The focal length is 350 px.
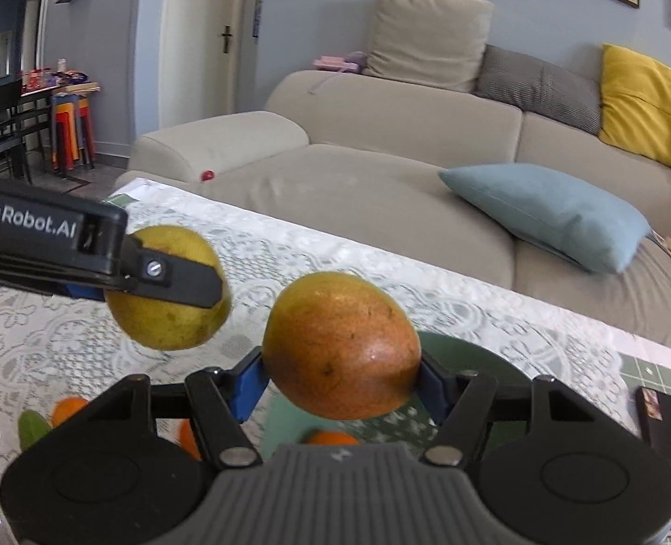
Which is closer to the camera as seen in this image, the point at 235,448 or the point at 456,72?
the point at 235,448

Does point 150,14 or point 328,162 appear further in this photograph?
point 150,14

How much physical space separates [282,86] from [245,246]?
3.485 feet

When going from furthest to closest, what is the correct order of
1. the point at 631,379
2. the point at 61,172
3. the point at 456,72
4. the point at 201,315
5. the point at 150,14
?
the point at 61,172 → the point at 150,14 → the point at 456,72 → the point at 631,379 → the point at 201,315

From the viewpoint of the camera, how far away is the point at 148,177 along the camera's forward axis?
80.8cm

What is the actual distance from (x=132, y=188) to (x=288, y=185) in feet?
1.204

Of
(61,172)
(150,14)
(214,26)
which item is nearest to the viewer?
(150,14)

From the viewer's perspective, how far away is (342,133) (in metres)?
1.219

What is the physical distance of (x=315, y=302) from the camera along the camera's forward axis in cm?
11.6

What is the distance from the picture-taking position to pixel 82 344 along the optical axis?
0.305 m

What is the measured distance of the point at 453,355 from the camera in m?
0.255

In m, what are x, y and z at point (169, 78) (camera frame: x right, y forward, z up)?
(-1.225, 2.082, 1.419)

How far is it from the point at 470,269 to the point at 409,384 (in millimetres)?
477

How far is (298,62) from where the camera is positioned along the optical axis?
4.563 ft

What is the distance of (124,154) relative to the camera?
211.1 centimetres

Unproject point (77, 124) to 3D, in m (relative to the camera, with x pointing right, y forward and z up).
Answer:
(-1.918, 1.900, 1.094)

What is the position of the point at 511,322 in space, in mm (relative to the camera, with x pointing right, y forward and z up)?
(228, 413, -65)

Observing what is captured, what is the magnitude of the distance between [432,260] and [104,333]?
0.475 m

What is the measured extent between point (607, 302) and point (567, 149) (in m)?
0.715

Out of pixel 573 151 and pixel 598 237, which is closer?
pixel 598 237

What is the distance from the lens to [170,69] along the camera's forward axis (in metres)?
2.039

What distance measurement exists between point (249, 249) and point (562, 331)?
0.464 m

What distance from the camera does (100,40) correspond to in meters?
1.741
